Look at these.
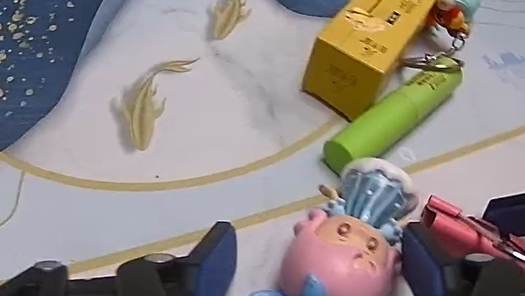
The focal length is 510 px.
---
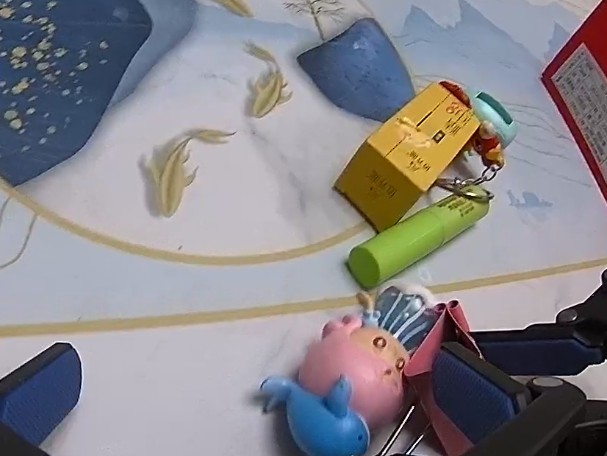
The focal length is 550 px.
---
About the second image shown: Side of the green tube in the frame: right.
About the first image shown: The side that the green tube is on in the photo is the right.
